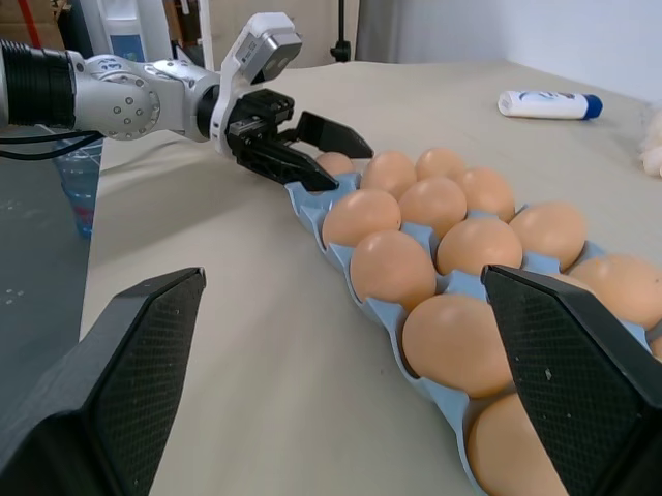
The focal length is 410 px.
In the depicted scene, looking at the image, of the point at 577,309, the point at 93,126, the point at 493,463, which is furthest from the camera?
the point at 93,126

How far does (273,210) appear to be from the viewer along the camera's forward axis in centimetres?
32.9

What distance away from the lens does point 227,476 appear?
157mm

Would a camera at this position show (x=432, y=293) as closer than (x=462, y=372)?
No

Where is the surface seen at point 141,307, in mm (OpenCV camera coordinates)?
(-32, 11, 72)

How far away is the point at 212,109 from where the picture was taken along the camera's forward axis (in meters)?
0.346

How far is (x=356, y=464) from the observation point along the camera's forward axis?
16.2cm

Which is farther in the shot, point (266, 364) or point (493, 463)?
point (266, 364)

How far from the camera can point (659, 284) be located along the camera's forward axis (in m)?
0.199

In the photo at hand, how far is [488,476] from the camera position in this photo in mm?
147

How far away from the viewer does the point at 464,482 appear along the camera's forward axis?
157mm

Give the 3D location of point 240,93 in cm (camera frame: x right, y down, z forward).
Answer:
(-6.8, -12.1, 33.0)

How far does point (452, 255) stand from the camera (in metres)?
0.224

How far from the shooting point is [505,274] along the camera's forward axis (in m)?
0.095

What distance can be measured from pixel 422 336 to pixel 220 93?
252 mm

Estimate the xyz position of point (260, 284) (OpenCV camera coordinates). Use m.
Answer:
(-0.039, 0.025, 0.252)

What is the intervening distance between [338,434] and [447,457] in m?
0.045

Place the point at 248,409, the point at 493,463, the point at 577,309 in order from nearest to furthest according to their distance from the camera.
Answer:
1. the point at 577,309
2. the point at 493,463
3. the point at 248,409

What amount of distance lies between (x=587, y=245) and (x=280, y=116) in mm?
246

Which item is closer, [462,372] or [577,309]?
[577,309]

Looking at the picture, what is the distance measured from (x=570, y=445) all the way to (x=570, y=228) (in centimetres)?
20.4

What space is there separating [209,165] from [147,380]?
353mm

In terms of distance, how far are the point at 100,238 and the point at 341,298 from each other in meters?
0.176
